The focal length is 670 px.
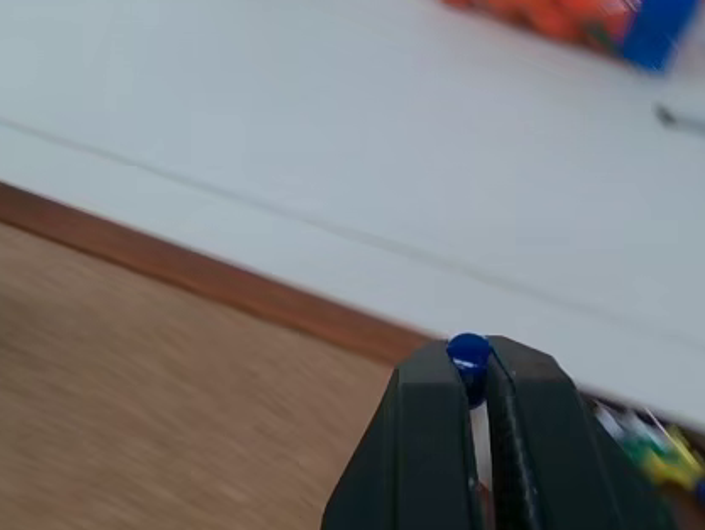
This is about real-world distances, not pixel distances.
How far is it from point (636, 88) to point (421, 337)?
33.8 centimetres

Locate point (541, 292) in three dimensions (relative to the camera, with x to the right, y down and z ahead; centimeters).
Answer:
(8.0, 1.1, 27.4)

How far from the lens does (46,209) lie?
0.812 ft

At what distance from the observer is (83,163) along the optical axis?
0.292 m

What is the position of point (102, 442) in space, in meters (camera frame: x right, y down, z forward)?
(-0.066, 0.047, 0.179)

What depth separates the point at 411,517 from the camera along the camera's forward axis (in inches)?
2.35

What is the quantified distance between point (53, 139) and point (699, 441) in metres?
0.284

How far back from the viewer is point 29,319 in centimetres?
20.9

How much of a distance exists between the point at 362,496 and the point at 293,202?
0.237 metres

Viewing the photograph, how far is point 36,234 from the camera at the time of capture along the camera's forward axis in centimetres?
23.9

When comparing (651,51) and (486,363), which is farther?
(651,51)

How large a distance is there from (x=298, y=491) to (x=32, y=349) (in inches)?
3.53

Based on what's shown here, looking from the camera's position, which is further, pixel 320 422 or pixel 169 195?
pixel 169 195

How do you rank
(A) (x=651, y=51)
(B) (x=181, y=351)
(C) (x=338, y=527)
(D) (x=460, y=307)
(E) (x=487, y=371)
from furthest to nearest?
(A) (x=651, y=51)
(D) (x=460, y=307)
(B) (x=181, y=351)
(E) (x=487, y=371)
(C) (x=338, y=527)

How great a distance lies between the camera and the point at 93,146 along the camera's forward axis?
302mm

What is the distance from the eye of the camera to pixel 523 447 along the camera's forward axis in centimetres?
6.6

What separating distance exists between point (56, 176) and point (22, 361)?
10.9cm

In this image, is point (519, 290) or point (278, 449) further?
point (519, 290)

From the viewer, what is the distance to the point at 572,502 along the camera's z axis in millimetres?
60

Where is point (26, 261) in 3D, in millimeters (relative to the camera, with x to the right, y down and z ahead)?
(-108, -1, 228)

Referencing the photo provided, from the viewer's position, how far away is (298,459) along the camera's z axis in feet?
0.602

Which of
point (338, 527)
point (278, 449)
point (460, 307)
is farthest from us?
point (460, 307)

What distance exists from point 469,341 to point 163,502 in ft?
0.366
